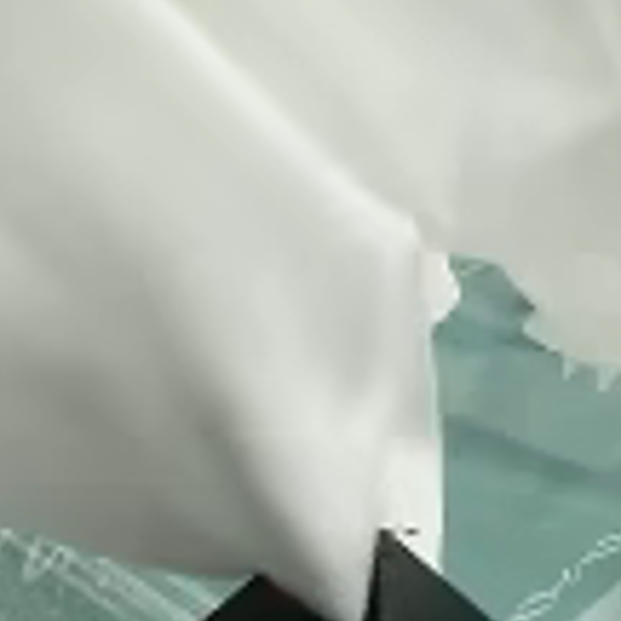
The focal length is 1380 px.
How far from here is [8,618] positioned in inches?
8.92

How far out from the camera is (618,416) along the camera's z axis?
0.367 m

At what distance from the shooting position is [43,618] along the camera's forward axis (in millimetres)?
232

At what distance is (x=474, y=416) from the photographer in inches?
12.35

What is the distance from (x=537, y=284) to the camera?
29.0 cm
